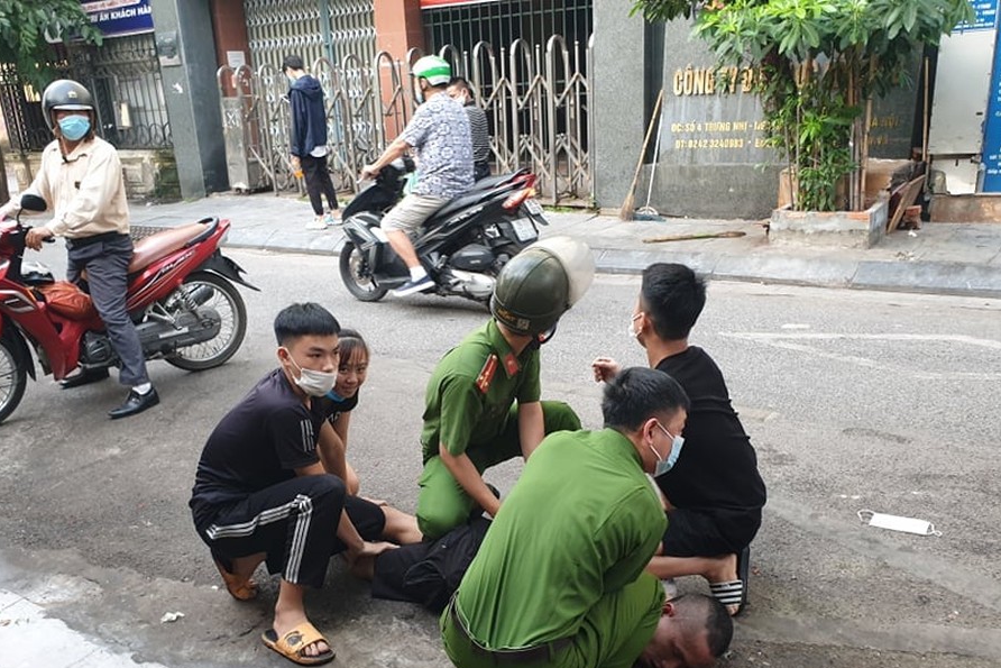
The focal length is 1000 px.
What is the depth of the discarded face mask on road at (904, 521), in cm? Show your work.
Edge pixels: (858, 516), (939, 531)
True span: about 32.1 cm
Span in pixels = sqrt((939 - 858)^2 + (531 - 516)^2) = 82 px
Depth = focal length * true span / span in pixels = 1000 * 32.1 / 82 = 391.5 cm
